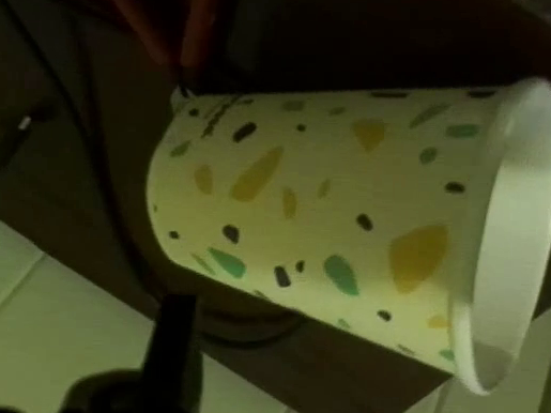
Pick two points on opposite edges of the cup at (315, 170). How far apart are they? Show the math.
Physical size ≈ 13.0 cm
Opposite edges: (171, 122), (550, 250)
Size in the image = √((550 - 171)² + (250 - 122)²) = 400 px
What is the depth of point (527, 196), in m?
0.248
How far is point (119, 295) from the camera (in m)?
0.425
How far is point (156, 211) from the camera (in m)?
0.260
